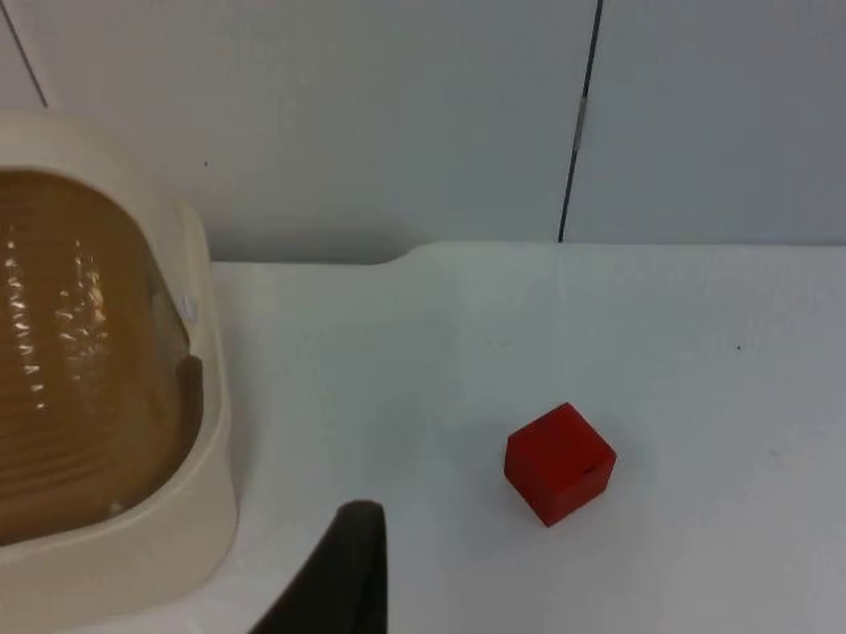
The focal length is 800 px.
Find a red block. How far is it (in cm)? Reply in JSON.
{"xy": [558, 462], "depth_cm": 51.1}
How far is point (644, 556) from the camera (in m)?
0.52
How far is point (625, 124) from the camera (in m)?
0.61
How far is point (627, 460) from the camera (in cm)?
57.1
